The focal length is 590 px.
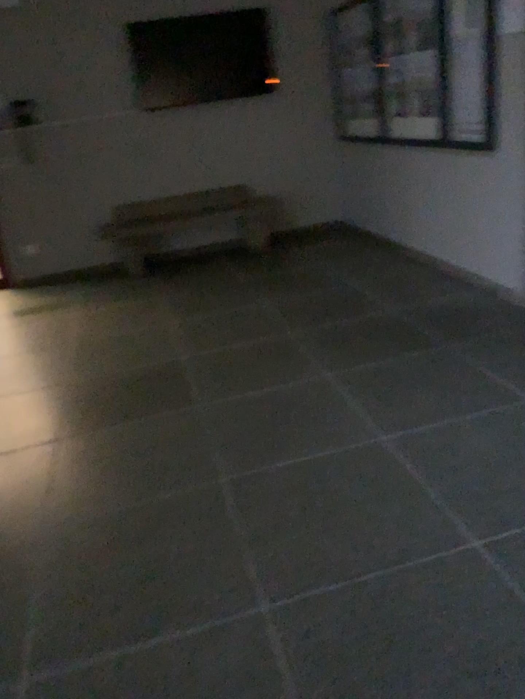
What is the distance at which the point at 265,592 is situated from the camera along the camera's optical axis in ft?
5.80

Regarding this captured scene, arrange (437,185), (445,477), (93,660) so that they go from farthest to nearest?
(437,185) → (445,477) → (93,660)

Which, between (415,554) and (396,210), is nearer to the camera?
(415,554)

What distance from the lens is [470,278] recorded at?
399cm

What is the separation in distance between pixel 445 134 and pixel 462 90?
0.32 m

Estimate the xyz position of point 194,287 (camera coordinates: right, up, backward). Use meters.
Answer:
(-0.56, 0.46, -4.93)

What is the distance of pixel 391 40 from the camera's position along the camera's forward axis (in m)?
4.36

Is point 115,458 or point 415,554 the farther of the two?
point 115,458

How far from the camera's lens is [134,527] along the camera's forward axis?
2148mm

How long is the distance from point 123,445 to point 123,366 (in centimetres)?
93

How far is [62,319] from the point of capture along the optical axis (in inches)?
180

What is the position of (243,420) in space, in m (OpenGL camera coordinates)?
(-0.08, -0.37, -2.74)

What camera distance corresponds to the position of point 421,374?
115 inches

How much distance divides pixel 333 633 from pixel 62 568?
3.15 feet

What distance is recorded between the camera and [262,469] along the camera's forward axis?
2361 millimetres

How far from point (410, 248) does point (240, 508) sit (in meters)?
3.24

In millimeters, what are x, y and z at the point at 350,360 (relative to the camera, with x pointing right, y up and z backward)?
(481, -101, -3182)

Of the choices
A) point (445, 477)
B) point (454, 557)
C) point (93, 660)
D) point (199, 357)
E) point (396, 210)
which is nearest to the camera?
point (93, 660)

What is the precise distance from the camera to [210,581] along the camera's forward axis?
1.84m

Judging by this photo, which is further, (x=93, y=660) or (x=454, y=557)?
(x=454, y=557)

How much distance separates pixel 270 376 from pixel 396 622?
1.66 m

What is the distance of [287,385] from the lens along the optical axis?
3.01 metres

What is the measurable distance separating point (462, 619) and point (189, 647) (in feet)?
2.46
